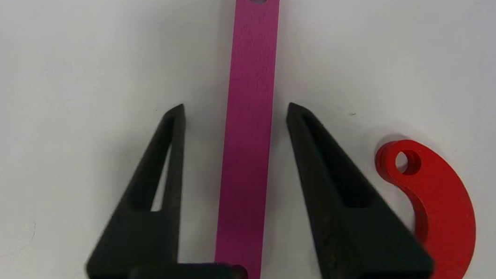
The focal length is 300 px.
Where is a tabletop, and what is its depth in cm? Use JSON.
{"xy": [34, 78], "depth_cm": 13.5}
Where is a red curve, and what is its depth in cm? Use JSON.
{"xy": [438, 205], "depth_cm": 11.7}
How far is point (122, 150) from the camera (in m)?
0.13
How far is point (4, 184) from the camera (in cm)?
13.0
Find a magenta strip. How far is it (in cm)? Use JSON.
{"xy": [248, 120], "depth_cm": 12.2}
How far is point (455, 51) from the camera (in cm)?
13.1
